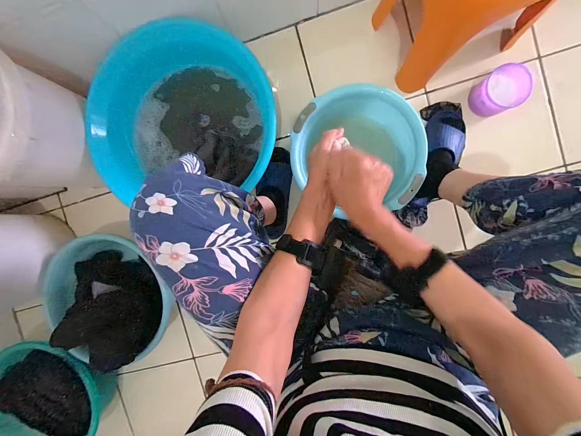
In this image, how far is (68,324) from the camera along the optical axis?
0.715m

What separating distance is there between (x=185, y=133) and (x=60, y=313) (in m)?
0.689

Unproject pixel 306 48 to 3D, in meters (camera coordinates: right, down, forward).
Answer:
(0.047, -0.508, 0.733)

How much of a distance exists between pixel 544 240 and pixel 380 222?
22.0 centimetres

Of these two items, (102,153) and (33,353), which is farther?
(33,353)

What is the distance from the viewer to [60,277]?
0.753 m

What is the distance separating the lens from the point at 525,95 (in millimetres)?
614

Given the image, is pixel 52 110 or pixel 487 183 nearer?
pixel 487 183

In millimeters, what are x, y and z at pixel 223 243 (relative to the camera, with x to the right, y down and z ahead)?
(-85, 33, 311)

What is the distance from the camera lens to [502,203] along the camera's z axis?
1.356 ft

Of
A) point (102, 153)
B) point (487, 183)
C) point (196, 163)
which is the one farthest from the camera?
point (102, 153)

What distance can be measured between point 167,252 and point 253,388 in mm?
169

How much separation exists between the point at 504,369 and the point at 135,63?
948mm

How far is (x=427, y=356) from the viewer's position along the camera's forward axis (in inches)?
12.60

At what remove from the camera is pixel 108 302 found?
78.1 cm

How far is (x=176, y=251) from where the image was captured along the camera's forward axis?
0.284 m

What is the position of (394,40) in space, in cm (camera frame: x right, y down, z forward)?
(29.0, -49.4, 68.3)

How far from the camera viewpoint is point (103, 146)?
26.03 inches

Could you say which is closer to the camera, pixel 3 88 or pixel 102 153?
pixel 3 88

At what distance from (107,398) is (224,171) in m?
0.846

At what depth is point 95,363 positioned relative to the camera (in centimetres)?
75.0

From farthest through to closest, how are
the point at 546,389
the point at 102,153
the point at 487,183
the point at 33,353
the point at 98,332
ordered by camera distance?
the point at 33,353 → the point at 98,332 → the point at 102,153 → the point at 487,183 → the point at 546,389

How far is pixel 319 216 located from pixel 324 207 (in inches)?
0.71
